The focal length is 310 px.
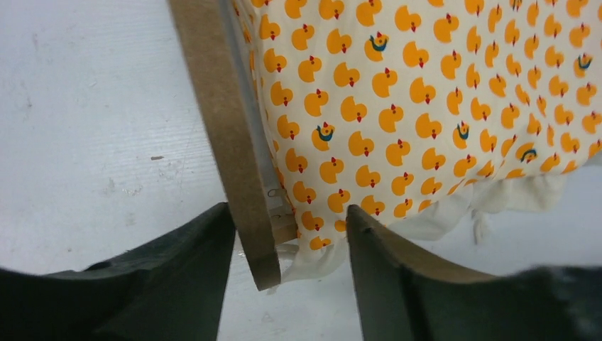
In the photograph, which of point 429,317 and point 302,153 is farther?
point 302,153

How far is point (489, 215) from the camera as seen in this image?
0.413 meters

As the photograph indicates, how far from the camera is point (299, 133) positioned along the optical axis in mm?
191

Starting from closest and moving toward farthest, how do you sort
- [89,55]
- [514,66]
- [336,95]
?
[336,95] < [514,66] < [89,55]

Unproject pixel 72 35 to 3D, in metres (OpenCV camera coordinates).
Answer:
(-0.223, -0.136, 0.298)

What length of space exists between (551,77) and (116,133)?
1.268 ft

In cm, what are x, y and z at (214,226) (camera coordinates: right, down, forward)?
(-3.1, 1.9, 11.2)

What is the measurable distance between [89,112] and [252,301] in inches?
10.30

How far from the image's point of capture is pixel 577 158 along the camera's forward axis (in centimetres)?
23.4

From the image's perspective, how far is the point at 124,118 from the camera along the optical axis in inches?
12.24

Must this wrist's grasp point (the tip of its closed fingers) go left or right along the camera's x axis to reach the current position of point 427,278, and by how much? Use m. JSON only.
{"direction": "right", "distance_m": 0.030}

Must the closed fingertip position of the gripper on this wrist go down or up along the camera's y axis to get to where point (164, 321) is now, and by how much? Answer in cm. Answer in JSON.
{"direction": "down", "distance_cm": 1.9}

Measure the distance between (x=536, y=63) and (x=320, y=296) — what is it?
0.306m

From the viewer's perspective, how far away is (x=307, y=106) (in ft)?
0.613

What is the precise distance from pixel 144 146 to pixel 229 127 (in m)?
0.268

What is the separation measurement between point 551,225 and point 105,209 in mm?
575

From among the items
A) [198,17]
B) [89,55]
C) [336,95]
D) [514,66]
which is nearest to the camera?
[198,17]

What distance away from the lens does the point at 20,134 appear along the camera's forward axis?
291 mm

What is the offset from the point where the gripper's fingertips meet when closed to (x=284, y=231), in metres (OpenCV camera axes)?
(-0.006, 0.025, 0.075)

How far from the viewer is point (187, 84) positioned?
324 mm

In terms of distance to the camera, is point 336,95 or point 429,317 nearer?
point 429,317

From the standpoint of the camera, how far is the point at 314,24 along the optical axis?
179mm

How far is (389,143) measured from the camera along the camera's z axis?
19.6 cm

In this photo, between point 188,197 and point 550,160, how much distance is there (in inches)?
12.81

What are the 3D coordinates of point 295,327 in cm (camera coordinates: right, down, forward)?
(-0.4, 17.9, 35.9)

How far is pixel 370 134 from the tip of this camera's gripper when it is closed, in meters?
0.079

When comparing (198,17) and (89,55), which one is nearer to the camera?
(198,17)
